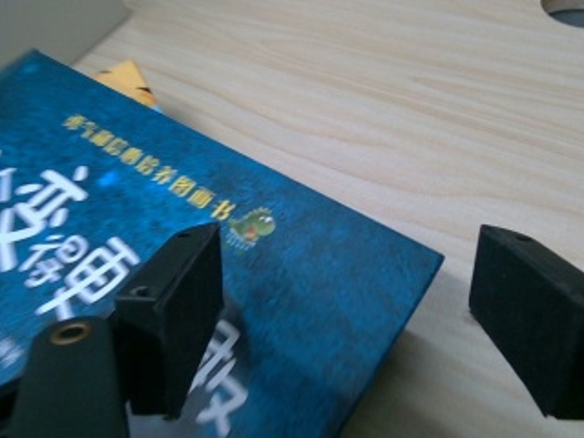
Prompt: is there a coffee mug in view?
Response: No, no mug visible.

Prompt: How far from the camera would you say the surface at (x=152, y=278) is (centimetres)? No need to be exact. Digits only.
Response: 7

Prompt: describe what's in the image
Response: A blue book with white and yellow Chinese characters and a small green cartoon creature on its cover lies on a pale wood-grain surface, with black gripper fingers in the foreground.

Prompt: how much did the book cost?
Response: Can't tell the book's price from this photo.

